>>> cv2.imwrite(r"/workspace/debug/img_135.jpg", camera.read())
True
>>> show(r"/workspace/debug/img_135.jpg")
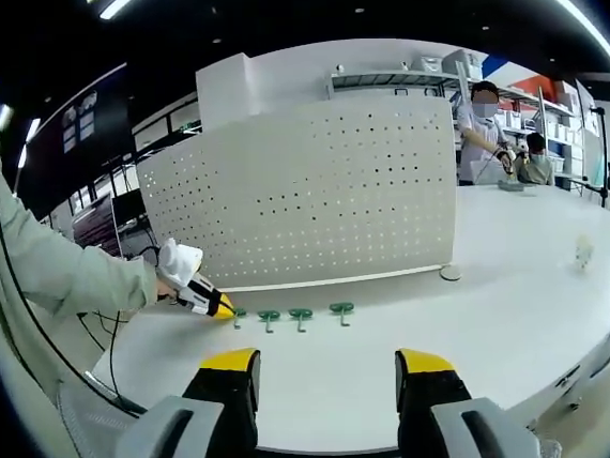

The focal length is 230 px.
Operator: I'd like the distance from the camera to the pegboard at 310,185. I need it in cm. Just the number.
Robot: 41.5
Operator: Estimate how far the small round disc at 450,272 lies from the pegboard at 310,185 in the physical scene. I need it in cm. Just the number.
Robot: 35.2
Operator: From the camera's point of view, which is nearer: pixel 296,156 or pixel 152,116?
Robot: pixel 296,156
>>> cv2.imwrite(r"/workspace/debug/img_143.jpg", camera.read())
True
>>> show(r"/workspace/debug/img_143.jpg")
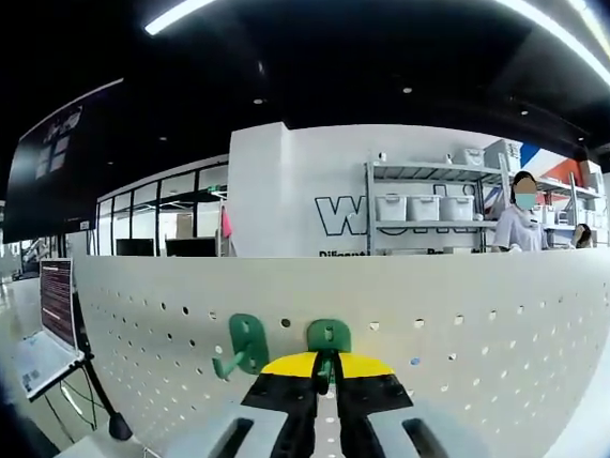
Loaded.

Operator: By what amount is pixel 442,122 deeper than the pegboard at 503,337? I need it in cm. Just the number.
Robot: 220.4
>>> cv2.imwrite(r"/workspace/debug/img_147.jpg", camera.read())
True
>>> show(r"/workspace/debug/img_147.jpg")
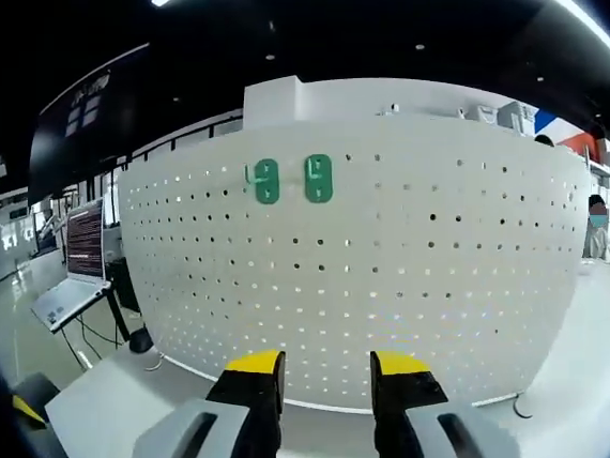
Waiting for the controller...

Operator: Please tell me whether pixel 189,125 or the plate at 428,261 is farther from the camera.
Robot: pixel 189,125
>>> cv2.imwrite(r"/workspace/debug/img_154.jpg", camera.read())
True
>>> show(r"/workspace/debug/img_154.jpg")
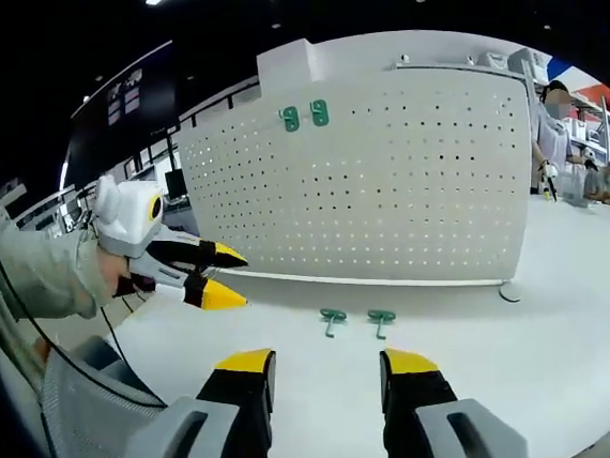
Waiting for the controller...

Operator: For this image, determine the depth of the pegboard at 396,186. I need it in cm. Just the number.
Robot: 32.7
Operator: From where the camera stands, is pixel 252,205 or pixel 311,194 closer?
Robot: pixel 311,194
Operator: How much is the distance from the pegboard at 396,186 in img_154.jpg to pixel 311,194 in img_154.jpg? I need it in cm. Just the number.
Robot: 14.3
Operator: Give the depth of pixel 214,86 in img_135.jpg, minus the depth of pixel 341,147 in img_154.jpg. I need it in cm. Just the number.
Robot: 202.9
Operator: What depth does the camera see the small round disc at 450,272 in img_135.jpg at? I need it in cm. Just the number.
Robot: 41.9
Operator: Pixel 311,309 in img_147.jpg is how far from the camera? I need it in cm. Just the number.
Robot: 22.5
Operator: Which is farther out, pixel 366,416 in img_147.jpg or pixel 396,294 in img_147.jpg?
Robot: pixel 366,416 in img_147.jpg
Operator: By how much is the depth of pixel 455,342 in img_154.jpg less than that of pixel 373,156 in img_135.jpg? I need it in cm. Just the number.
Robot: 15.2
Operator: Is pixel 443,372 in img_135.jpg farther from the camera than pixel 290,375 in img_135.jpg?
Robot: No
